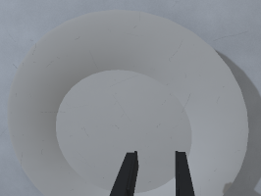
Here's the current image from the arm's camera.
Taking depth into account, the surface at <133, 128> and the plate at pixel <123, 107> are 2 centimeters apart.
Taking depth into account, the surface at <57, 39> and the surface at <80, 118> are 6 centimeters apart.
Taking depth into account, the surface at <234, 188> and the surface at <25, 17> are 23 centimeters apart.
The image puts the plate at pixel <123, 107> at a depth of 19 centimeters.
